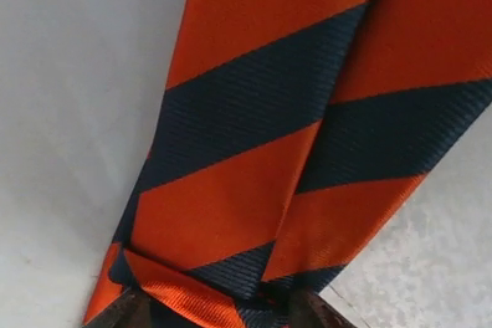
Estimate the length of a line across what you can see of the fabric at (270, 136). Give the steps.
Physical size ≈ 6.1 cm
Edge pixels: (174, 53), (378, 229)
Size in the image = √((378 - 174)² + (229 - 53)²) = 269 px
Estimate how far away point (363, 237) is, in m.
0.128
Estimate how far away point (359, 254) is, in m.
0.142
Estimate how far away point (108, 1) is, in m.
0.111
